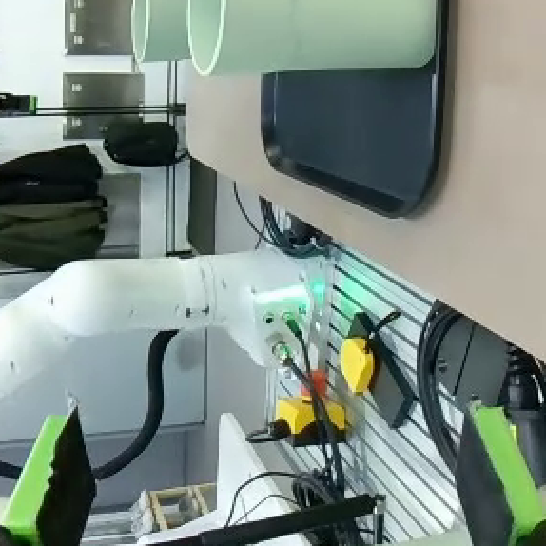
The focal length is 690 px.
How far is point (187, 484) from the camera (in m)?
5.00
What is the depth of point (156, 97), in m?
4.34
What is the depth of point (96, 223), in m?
4.15
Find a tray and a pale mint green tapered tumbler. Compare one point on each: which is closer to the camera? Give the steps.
Tray: pixel (364, 145), depth ≈ 56.5 cm
Pale mint green tapered tumbler: pixel (267, 8), depth ≈ 39.0 cm
Comparison: 39.0 < 56.5
Closer to the camera: pale mint green tapered tumbler
